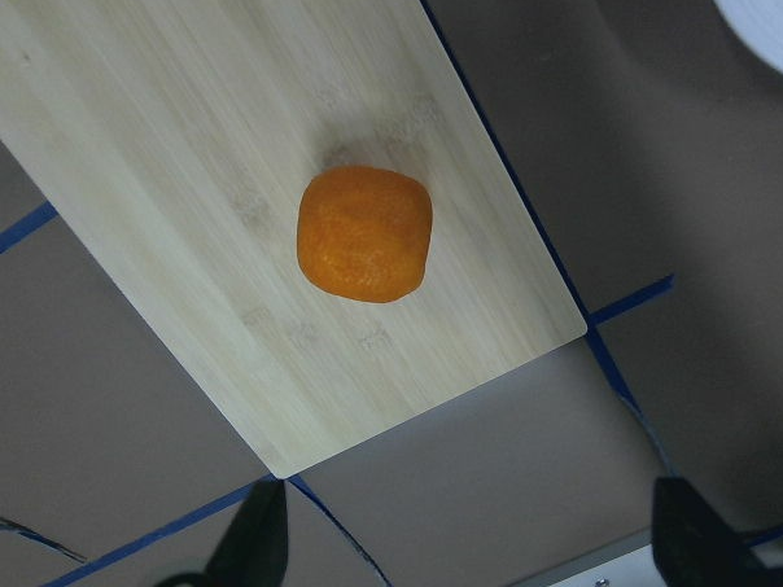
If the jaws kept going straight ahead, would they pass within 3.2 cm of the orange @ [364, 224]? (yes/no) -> no
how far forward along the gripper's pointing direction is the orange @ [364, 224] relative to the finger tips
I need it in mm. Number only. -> 105
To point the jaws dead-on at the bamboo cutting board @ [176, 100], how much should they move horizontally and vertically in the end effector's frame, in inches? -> left by 5.2, up by 5.1
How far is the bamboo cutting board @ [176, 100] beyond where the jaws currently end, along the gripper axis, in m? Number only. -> 0.150
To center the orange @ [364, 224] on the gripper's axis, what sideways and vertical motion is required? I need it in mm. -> left by 35, up by 70
